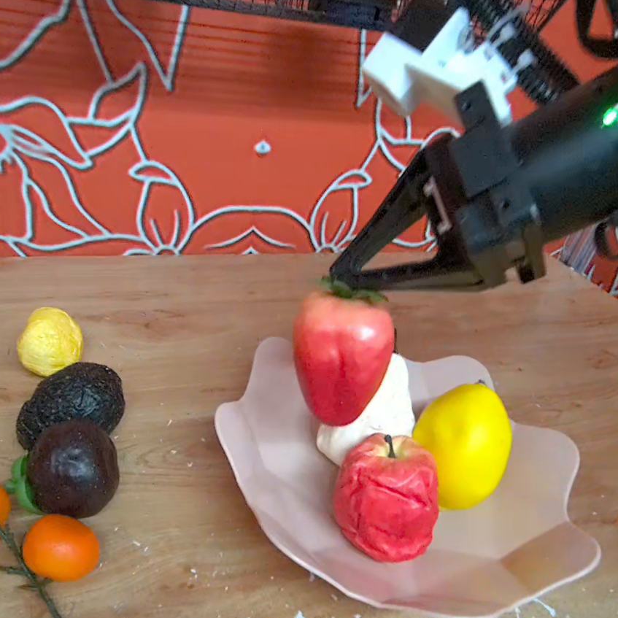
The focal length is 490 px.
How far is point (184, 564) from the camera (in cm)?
32.2
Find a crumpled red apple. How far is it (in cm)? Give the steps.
Position in the image: (387, 497)
Opposite edges: (333, 497), (438, 497)
Span in the image = 438 - 333 = 105 px
Real span ~ 6.4 cm
Distance from the camera = focal length * real span / span in the image = 490 * 6.4 / 105 = 29.9 cm
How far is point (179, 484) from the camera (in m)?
0.372
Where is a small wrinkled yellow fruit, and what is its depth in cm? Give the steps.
Position in the image: (49, 341)
Opposite edges: (18, 355), (78, 325)
Span in the image = sqrt((78 - 18)**2 + (355 - 325)**2) = 67 px
Real span ~ 5.4 cm
Distance from the camera = focal length * real span / span in the image = 490 * 5.4 / 67 = 39.5 cm
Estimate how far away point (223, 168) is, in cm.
61.0
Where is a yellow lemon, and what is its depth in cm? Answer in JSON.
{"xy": [464, 445], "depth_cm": 33.4}
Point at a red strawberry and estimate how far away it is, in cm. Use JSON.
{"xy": [344, 365], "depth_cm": 27.6}
